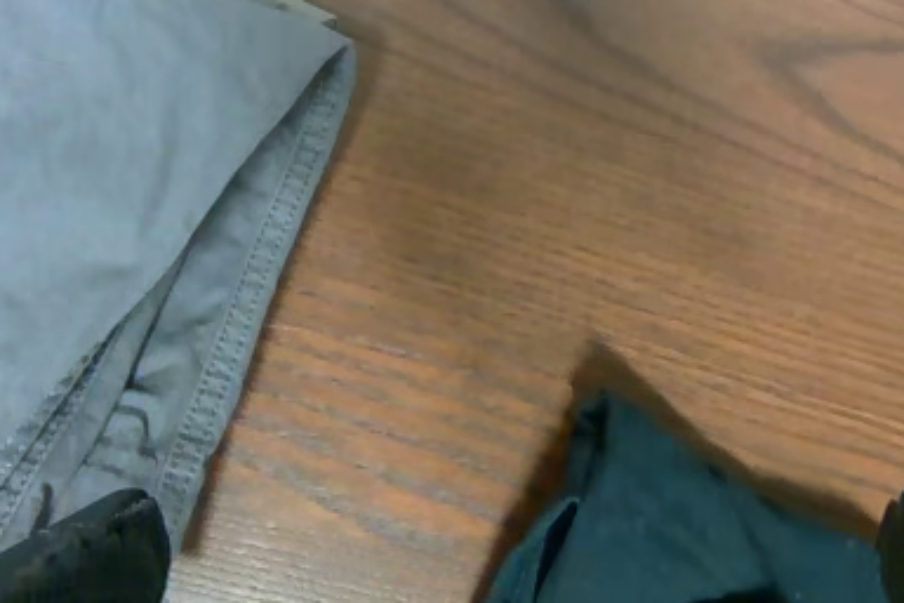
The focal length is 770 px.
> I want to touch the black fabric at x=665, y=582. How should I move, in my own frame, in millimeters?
Right 55 millimeters, down 174 millimeters, forward 142 millimeters.
